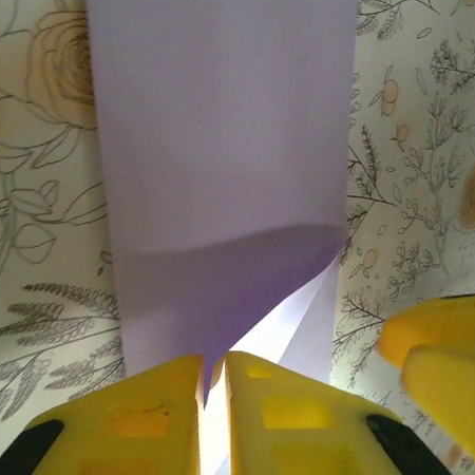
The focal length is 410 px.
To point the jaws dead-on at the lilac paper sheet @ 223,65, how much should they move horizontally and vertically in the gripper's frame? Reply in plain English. The sideways and vertical offset from the gripper's axis to the lilac paper sheet @ 223,65 is 0.2 cm to the right and 6.1 cm up.
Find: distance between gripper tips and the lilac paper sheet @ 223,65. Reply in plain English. Measured from the fingertips, the lilac paper sheet @ 223,65 is 8.1 cm away.
